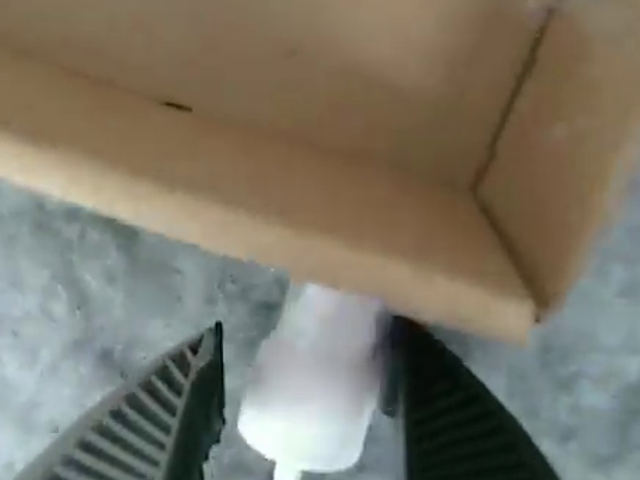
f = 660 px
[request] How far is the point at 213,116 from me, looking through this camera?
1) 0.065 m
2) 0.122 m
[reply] 2) 0.122 m
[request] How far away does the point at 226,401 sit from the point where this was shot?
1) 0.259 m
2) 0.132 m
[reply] 2) 0.132 m
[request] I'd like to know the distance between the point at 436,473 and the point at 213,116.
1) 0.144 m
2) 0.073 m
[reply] 2) 0.073 m
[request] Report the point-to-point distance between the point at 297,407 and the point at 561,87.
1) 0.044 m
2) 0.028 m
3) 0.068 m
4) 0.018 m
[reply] 3) 0.068 m
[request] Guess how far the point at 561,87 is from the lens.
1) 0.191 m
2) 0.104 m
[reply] 2) 0.104 m
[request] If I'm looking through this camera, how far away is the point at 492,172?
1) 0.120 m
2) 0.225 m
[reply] 1) 0.120 m
